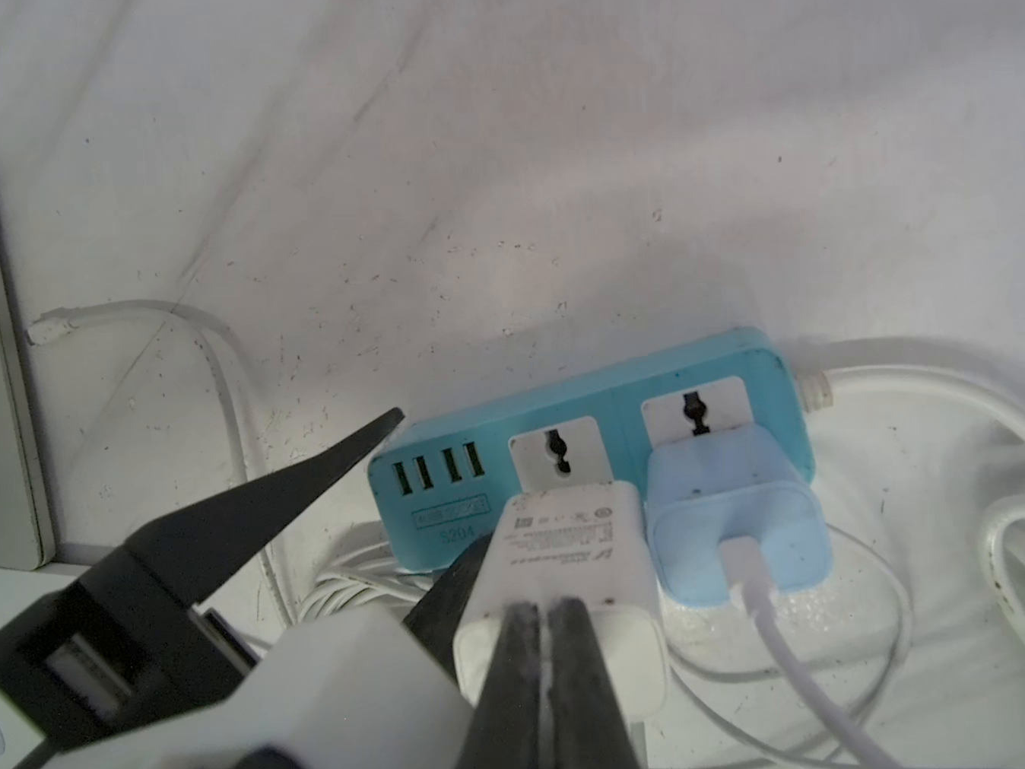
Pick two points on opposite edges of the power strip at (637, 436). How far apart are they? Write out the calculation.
Actual size ≈ 15.4 cm
Edges: (375, 499), (798, 399)
Size in pixels = √((798 − 375)² + (499 − 399)²) = 435 px
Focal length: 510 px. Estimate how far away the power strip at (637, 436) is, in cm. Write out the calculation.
Distance from the camera = focal length × actual size / size in pixels = 510 × 15.4 / 435 = 18.1 cm
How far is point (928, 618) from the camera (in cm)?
18.9
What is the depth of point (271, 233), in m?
0.23
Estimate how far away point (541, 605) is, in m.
0.11
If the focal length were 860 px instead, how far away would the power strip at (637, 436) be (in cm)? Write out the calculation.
Distance from the camera = focal length × actual size / size in pixels = 860 × 15.4 / 435 = 30.4 cm
